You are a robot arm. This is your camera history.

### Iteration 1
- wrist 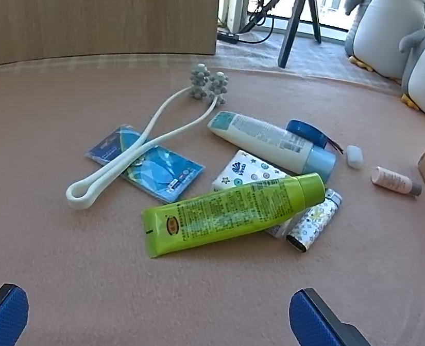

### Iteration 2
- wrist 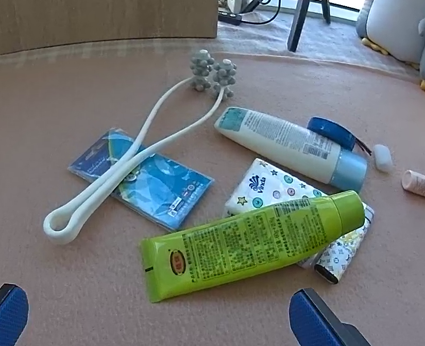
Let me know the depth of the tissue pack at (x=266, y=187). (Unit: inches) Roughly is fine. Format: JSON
{"value_in": 9}
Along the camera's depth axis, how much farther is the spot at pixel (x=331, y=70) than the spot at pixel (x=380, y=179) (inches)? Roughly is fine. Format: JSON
{"value_in": 5}
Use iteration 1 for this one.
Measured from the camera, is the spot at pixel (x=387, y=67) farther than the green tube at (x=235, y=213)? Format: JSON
{"value": true}
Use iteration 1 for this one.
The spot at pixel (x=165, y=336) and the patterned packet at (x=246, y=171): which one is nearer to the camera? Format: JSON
{"value": "spot at pixel (x=165, y=336)"}
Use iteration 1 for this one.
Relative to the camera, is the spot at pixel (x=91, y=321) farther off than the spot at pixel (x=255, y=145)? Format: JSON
{"value": false}
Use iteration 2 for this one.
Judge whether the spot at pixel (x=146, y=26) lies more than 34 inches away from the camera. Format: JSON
{"value": false}
